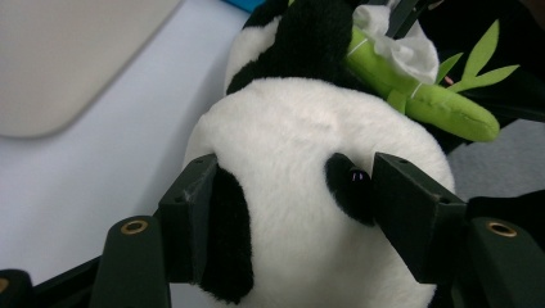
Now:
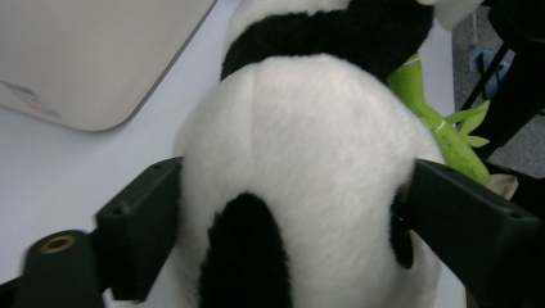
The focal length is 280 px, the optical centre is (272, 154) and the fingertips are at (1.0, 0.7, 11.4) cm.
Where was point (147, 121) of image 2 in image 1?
[96, 127]
